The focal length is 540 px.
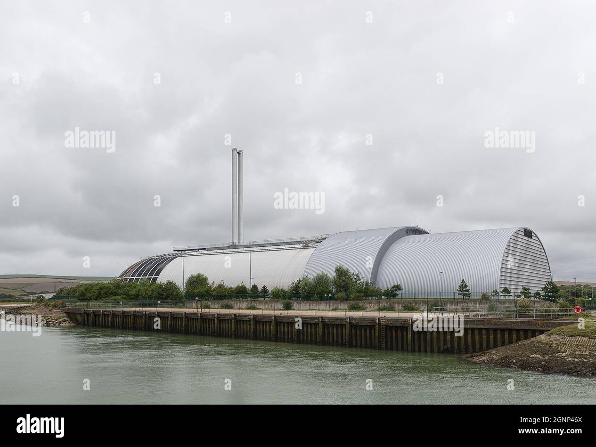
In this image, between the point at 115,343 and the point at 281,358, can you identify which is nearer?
the point at 281,358

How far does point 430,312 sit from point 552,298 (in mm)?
24258

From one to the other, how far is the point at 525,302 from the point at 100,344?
134 ft

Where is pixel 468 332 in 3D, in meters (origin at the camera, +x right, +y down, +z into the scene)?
(12.18, 7.84, 38.66)

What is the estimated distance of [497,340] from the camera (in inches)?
1453

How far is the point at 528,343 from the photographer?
33.9 metres

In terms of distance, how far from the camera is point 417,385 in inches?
1098

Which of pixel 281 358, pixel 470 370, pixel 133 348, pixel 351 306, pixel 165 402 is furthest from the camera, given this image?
pixel 351 306

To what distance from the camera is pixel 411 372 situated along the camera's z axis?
31.6 metres

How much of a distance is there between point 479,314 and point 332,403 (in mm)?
23946

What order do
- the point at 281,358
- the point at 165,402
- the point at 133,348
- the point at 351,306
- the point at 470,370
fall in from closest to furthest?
the point at 165,402 → the point at 470,370 → the point at 281,358 → the point at 133,348 → the point at 351,306

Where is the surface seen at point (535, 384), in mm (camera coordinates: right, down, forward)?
(11850, 8045, 26926)

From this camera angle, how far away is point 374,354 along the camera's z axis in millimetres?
40017

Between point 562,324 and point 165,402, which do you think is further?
point 562,324

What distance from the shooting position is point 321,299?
247 ft

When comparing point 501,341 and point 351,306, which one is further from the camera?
point 351,306

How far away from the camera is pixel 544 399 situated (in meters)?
24.0

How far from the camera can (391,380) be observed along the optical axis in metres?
29.3

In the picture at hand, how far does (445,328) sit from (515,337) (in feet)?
16.9

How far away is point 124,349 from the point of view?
156 feet

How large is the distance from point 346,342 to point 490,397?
2109 centimetres
